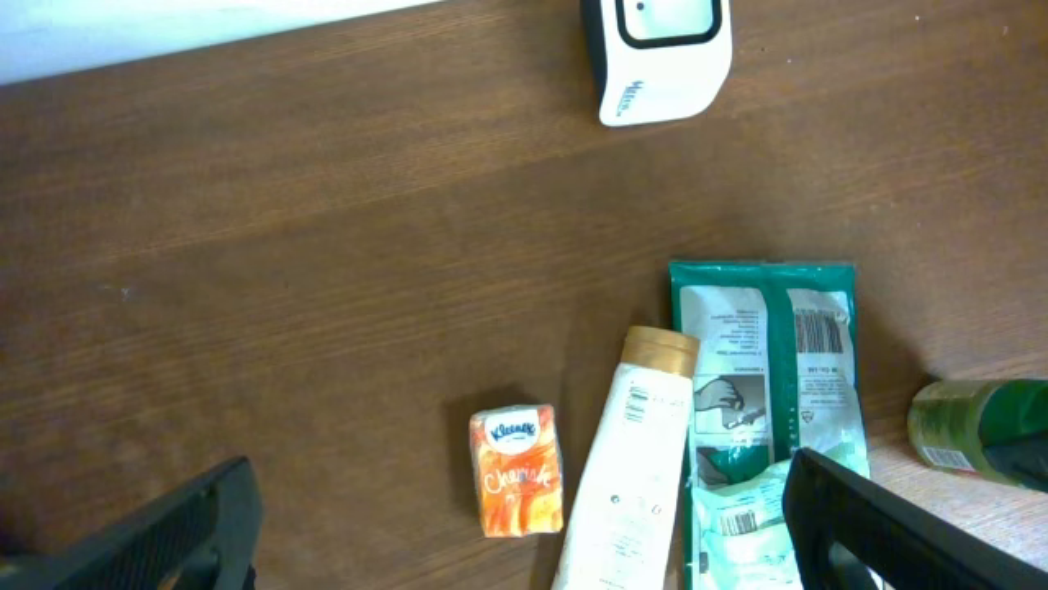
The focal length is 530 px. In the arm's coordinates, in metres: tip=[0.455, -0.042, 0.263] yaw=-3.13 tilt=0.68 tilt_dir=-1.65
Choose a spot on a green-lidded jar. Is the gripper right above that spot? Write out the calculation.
Green-lidded jar: pixel (976, 420)
Going straight down, the gripper lands at: (493, 433)
Gap right in the image ~ 0.294 m
Gap up in the image ~ 0.011 m
Image right, in the arm's axes = (cos(yaw), sin(yaw)) = (cos(-3.13), sin(-3.13)) = (-1.000, -0.012)
Image up, in the arm's axes = (-sin(yaw), cos(yaw)) = (0.012, -1.000)
Move = gap right * image right + gap up * image up = 0.294 * (-1.000, -0.012) + 0.011 * (0.012, -1.000) = (-0.294, -0.015) m
Goal = tip + move = (0.455, -0.042) + (-0.294, -0.015) = (0.161, -0.057) m
Distance to move = sqrt((-0.294)**2 + (-0.015)**2) = 0.294 m
Lined up (within 0.02 m)? 0.294 >= 0.02, so no
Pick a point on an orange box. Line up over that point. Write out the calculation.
Orange box: pixel (514, 448)
Going straight down, the gripper lands at: (493, 433)
Gap right in the image ~ 0.014 m
Gap up in the image ~ -0.009 m
Image right, in the arm's axes = (cos(yaw), sin(yaw)) = (cos(-3.13), sin(-3.13)) = (-1.000, -0.012)
Image up, in the arm's axes = (-sin(yaw), cos(yaw)) = (0.012, -1.000)
Move = gap right * image right + gap up * image up = 0.014 * (-1.000, -0.012) + (-0.009) * (0.012, -1.000) = (-0.014, 0.009) m
Goal = tip + move = (0.455, -0.042) + (-0.014, 0.009) = (0.441, -0.033) m
Distance to move = sqrt((-0.014)**2 + 0.009**2) = 0.017 m
Lined up before moving (within 0.02 m)? 0.017 < 0.02, so yes
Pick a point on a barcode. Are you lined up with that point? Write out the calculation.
Barcode: pixel (813, 322)
Going straight down, the gripper lands at: (493, 433)
Gap right in the image ~ 0.225 m
Gap up in the image ~ 0.078 m
Image right, in the arm's axes = (cos(yaw), sin(yaw)) = (cos(-3.13), sin(-3.13)) = (-1.000, -0.012)
Image up, in the arm's axes = (-sin(yaw), cos(yaw)) = (0.012, -1.000)
Move = gap right * image right + gap up * image up = 0.225 * (-1.000, -0.012) + 0.078 * (0.012, -1.000) = (-0.224, -0.081) m
Goal = tip + move = (0.455, -0.042) + (-0.224, -0.081) = (0.231, -0.123) m
Distance to move = sqrt((-0.224)**2 + (-0.081)**2) = 0.238 m
Lined up (within 0.02 m)? 0.238 >= 0.02, so no
